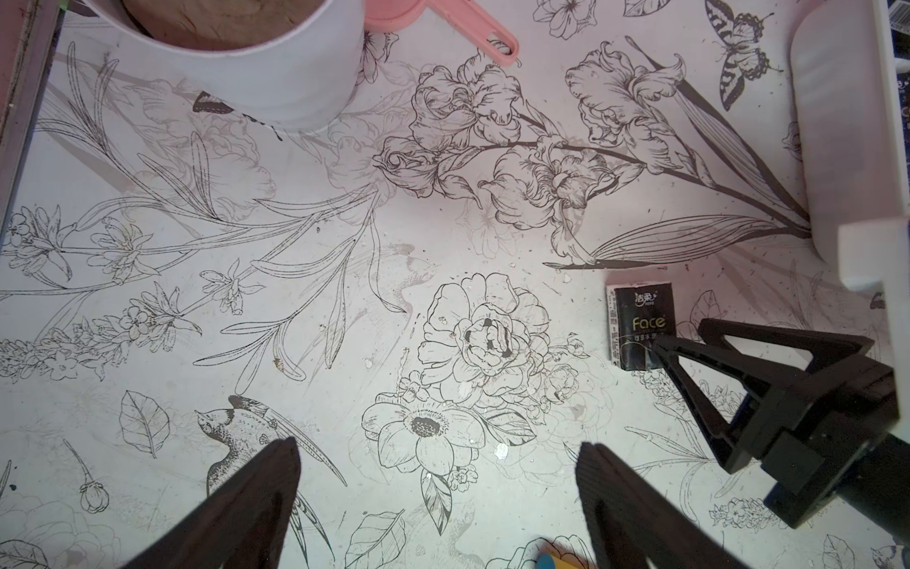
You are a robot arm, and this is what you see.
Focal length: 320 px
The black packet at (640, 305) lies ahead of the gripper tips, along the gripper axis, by 15.2cm.
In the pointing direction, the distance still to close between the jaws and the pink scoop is 25.1cm.
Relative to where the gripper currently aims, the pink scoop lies 1.6cm right and 14.5cm up.
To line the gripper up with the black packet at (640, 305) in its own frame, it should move 15.5cm right and 4.2cm down.
